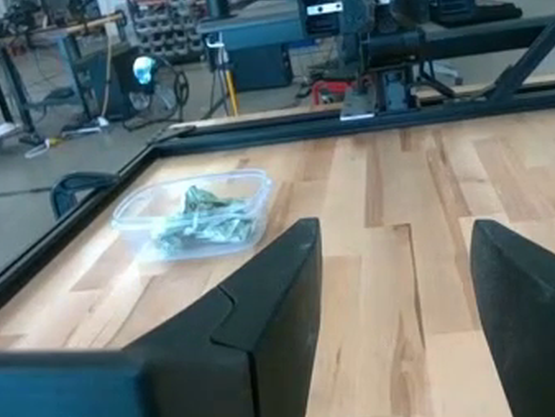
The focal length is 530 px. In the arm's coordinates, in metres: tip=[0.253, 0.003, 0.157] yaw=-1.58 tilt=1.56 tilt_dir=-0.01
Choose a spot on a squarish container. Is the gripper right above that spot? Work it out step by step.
Squarish container: pixel (197, 217)
Where the gripper would land: below the picture
Gap right in the picture ≈ -0.166 m
Gap up in the picture ≈ 0.317 m
Picture right, in the arm's axes = (cos(yaw), sin(yaw)) = (cos(-1.58), sin(-1.58)) = (-0.009, -1.000)
Picture up, in the arm's axes = (-sin(yaw), cos(yaw)) = (1.000, -0.009)
Move = gap right × picture right + gap up × picture up = -0.166 × (-0.009, -1.000) + 0.317 × (1.000, -0.009) = (0.318, 0.163) m
Target = tip + move = (0.253, 0.003) + (0.318, 0.163) = (0.571, 0.166) m
Length of the move = √(0.318² + 0.163²) = 0.357 m
Lined up (within 0.02 m)? 0.357 ≥ 0.02, so no
